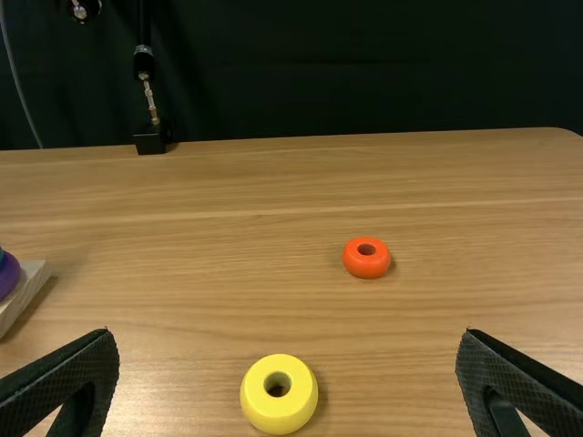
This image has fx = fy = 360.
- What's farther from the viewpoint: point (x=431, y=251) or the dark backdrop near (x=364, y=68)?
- the dark backdrop near (x=364, y=68)
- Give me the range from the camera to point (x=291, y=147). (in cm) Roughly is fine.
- 57 cm
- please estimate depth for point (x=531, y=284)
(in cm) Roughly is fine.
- 31 cm
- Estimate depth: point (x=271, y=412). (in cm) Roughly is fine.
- 21 cm
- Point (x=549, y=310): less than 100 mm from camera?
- no
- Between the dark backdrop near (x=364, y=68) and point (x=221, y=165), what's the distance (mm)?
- 335 mm
